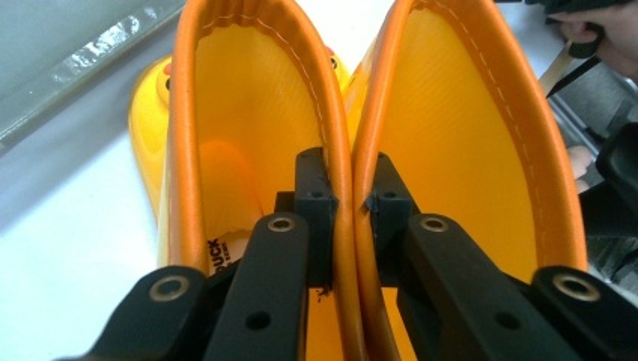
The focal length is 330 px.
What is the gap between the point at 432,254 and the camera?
2.64 inches

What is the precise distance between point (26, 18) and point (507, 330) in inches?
12.79

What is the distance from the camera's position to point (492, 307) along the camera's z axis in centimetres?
5.3

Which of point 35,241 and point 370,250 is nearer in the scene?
point 370,250

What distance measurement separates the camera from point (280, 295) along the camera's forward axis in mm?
57

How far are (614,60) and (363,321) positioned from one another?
16.58 inches

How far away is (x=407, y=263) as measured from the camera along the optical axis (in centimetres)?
7.8

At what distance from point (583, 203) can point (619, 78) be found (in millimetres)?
1305

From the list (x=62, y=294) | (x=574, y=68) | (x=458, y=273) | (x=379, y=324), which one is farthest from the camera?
(x=574, y=68)

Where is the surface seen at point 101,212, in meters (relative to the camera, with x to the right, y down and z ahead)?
(-0.150, 0.022, 0.223)

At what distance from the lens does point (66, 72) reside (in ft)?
0.76

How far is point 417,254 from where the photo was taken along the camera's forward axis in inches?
2.78

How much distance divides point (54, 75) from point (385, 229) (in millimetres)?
263

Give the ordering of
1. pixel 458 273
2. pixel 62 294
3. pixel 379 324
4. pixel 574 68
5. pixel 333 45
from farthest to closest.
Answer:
pixel 574 68, pixel 333 45, pixel 62 294, pixel 379 324, pixel 458 273

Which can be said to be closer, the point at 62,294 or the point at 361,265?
the point at 361,265

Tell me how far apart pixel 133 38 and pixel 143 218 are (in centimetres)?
13.7

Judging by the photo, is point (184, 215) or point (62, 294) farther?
point (62, 294)

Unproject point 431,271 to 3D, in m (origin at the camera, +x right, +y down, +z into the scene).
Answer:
(0.022, 0.018, 0.064)

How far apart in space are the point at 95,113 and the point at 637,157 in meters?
0.54

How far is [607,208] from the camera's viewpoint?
438 mm

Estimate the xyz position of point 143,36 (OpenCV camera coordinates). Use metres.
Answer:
(-0.134, -0.110, 0.248)

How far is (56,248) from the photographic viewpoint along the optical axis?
0.21 metres

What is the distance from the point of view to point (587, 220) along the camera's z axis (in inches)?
18.86
